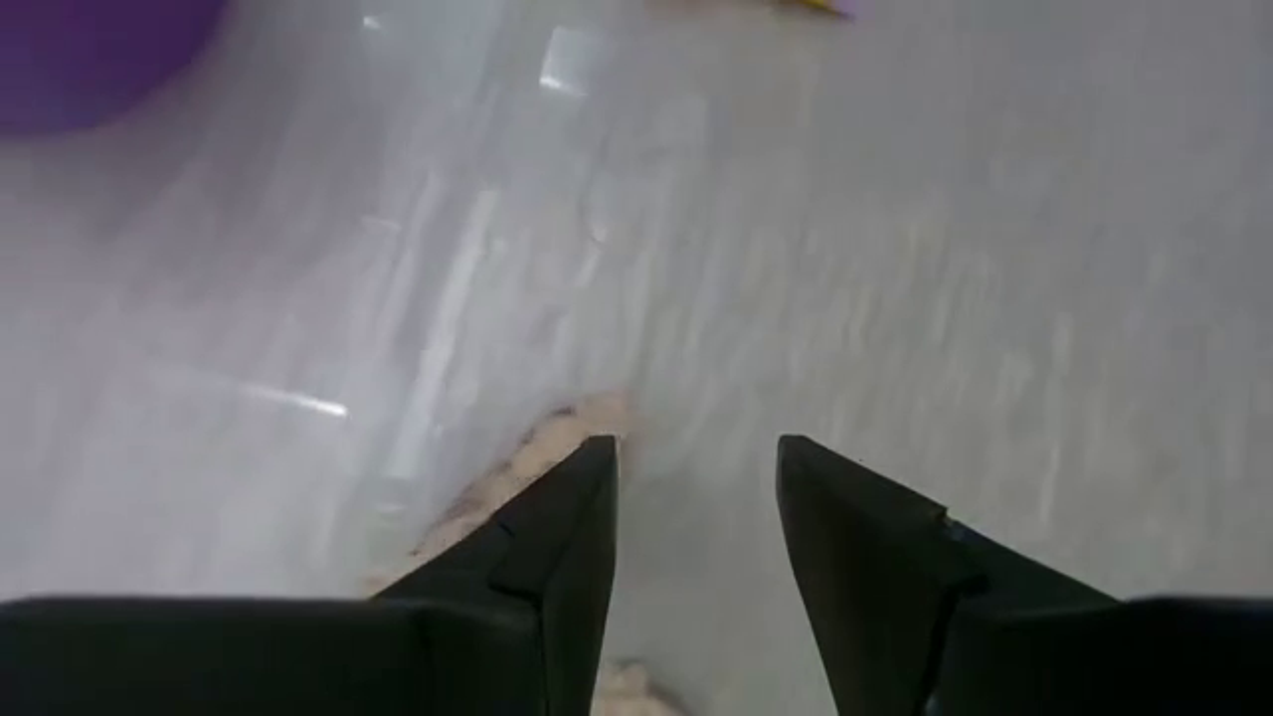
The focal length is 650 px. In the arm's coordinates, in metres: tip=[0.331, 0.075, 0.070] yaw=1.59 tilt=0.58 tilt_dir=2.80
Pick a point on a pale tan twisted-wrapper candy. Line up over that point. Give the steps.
Pale tan twisted-wrapper candy: pixel (522, 462)
Spot straight below the gripper: (622, 481)
Error right in the picture ≈ -0.028 m
Error up in the picture ≈ 0.005 m
Picture right, in the arm's axes = (cos(yaw), sin(yaw)) = (cos(1.59), sin(1.59)) = (-0.019, 1.000)
Picture up, in the arm's axes = (-sin(yaw), cos(yaw)) = (-1.000, -0.019)
Move = error right * picture right + error up * picture up = -0.028 * (-0.019, 1.000) + 0.005 * (-1.000, -0.019) = (-0.004, -0.028) m
New position = tip + move = (0.331, 0.075) + (-0.004, -0.028) = (0.327, 0.047) m
Length of the move = sqrt((-0.004)^2 + (-0.028)^2) = 0.028 m
Lined up before the move (within 0.02 m)? 0.028 >= 0.02, so no
